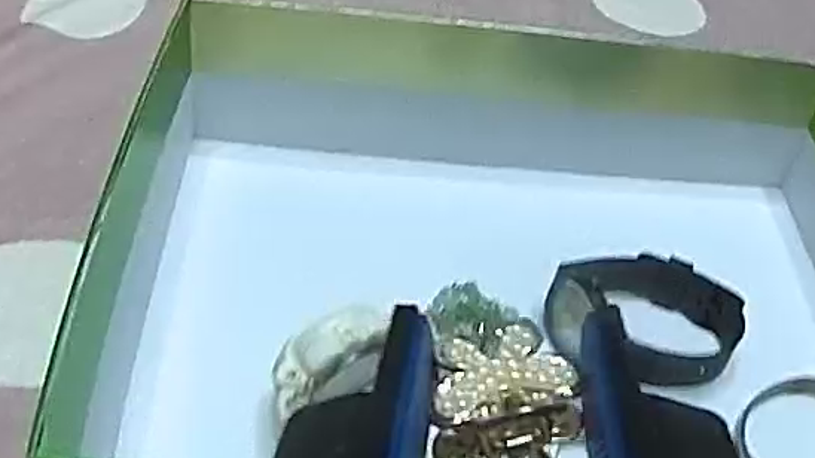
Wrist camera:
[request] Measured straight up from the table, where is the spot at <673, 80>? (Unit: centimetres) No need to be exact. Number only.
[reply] 6
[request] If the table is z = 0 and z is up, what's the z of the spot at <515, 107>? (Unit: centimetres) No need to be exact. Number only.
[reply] 3
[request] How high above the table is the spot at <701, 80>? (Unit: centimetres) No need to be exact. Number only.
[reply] 6
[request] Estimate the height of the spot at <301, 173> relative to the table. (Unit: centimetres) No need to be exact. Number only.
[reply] 0
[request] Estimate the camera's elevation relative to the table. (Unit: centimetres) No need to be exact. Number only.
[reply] 26
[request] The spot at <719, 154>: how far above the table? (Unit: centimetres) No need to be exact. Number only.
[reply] 2
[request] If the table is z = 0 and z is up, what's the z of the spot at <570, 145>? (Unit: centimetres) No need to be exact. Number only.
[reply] 2
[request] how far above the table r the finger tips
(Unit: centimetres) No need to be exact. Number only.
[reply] 16
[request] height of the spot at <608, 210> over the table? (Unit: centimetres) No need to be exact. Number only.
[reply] 0
